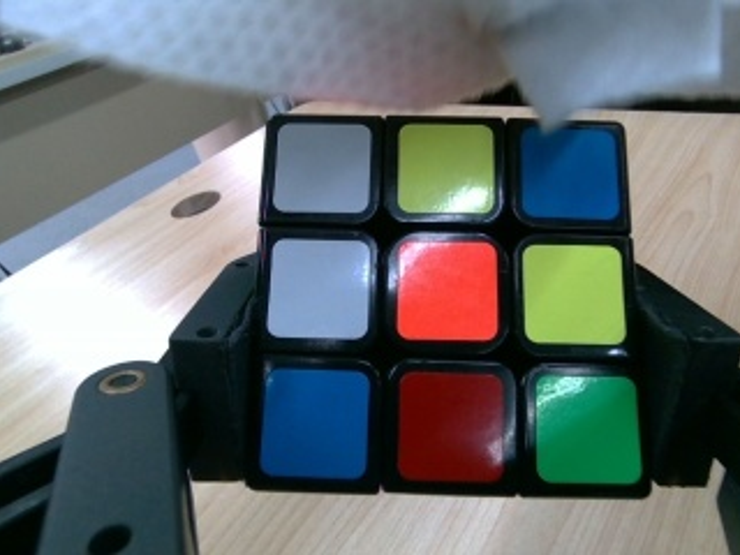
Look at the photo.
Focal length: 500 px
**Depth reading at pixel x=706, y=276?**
0.26 m

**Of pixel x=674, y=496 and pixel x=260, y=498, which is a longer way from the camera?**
Pixel x=260, y=498

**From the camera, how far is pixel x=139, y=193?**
1.65 m

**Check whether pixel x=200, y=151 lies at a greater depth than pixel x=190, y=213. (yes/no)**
Yes

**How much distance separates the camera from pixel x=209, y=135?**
1.78 m

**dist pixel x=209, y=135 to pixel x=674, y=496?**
1.84 m

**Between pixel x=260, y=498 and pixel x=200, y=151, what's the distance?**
1.75 m

